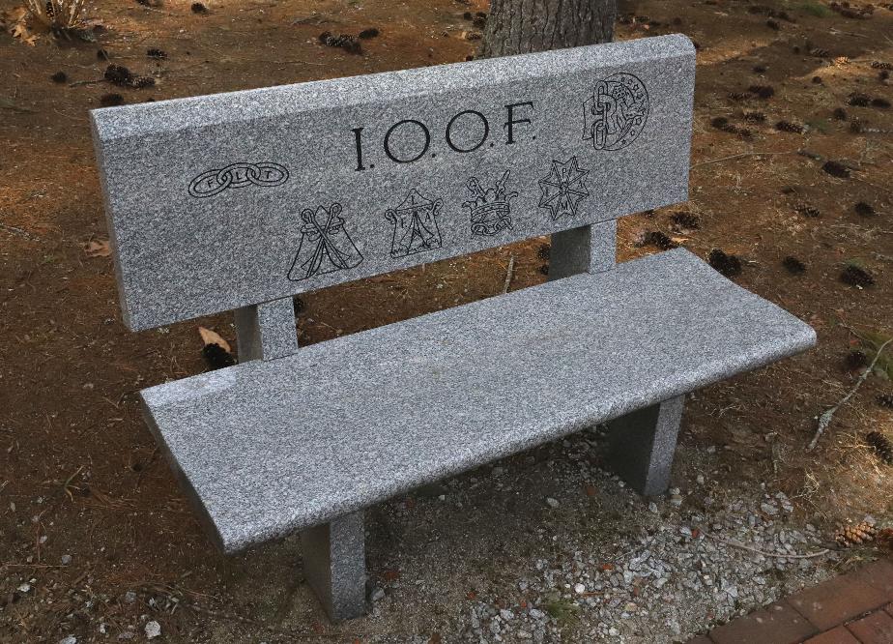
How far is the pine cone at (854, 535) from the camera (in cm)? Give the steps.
Opposite edges: (835, 541), (877, 529)
Physical span ≈ 14.9 cm
Apparent span = sqrt((877 - 835)^2 + (541 - 529)^2) = 44 px
Focal length ≈ 910 px
Depth = focal length * physical span / apparent span = 910 * 14.9 / 44 = 308.2 cm
